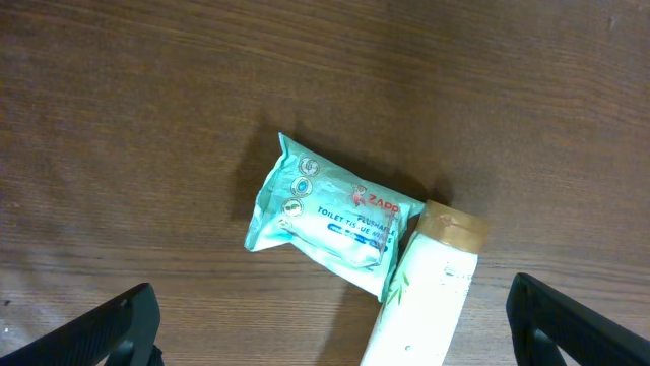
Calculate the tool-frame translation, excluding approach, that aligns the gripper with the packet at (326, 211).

The in-plane displacement from the gripper axis to the packet at (326, 211) amounts to 0.1cm to the right and 4.1cm down.

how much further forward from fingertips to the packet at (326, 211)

Along the tool axis, the packet at (326, 211) sits beyond the tool tip by 11.8cm.

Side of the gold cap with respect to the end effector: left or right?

From the hand's current position, the gold cap is to the right.

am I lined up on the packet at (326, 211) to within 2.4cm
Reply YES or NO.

NO

